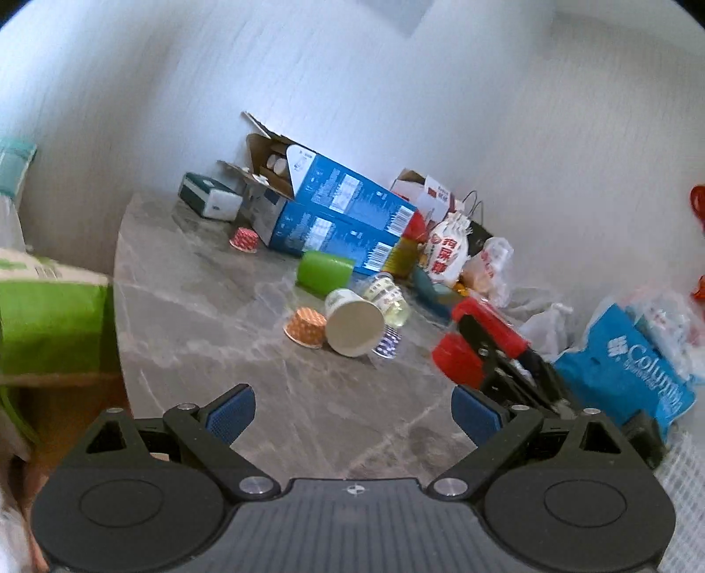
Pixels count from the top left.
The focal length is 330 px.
<question>So how far away from us is the orange dotted cup at column 304, row 329 in this picture? No need to be exact. Write numbers in words.</question>
<answer>thirty-six centimetres</answer>
<question>I want to know how far the red patterned cup at column 243, row 240 is from the camera. No need to be exact. Write numbers in words.</question>
<answer>fifty-four centimetres</answer>
<question>Between the grey marble table at column 198, row 309 and the green cup at column 324, row 271, how much farther out is the latter? No need to be exact. Write numbers in words.</question>
<answer>eighteen centimetres</answer>
<question>Which is at a greater distance from the camera, the white paper cup at column 353, row 324 or the white drawstring bag at column 447, row 254?</question>
<answer>the white drawstring bag</answer>
